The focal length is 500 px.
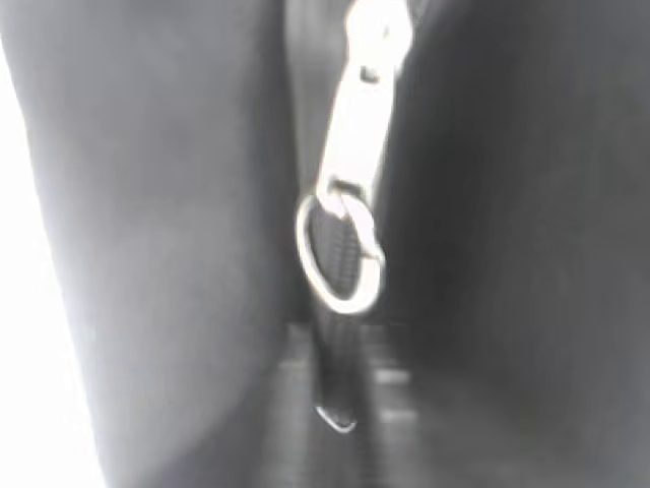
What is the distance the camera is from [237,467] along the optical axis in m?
0.064

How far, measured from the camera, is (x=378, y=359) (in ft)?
0.318

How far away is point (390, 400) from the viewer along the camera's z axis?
0.083 metres

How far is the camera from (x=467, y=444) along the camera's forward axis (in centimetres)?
7.2

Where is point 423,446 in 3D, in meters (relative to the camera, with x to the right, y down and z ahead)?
(0.014, 0.031, 0.070)

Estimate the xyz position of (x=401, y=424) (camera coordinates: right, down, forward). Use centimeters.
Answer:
(1.2, 3.0, 7.6)

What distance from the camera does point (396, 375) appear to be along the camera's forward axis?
92 millimetres

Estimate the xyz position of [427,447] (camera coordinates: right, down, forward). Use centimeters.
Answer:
(1.4, 3.1, 7.0)

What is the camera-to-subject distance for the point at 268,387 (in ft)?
0.288

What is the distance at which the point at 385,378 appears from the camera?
0.090 meters

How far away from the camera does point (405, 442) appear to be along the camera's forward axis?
0.071m

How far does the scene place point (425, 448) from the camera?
0.070m
